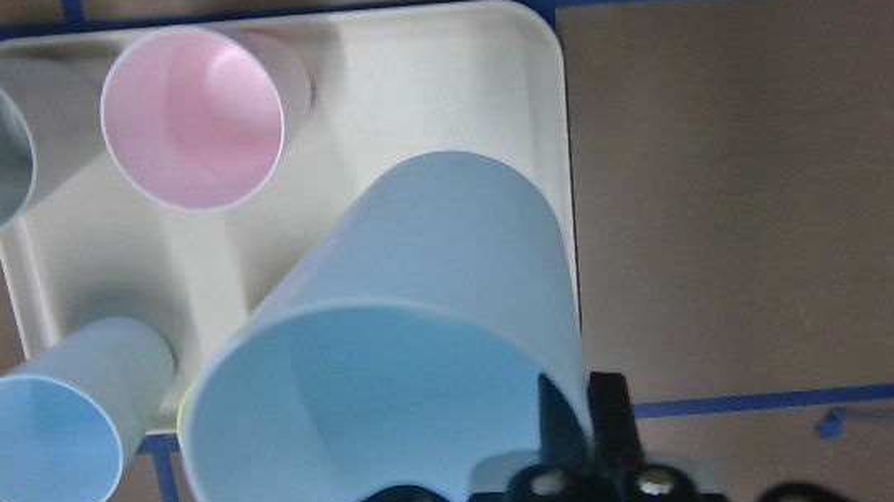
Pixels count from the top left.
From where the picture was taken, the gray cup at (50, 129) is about 33.9 cm away.
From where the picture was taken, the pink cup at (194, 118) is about 37.7 cm away.
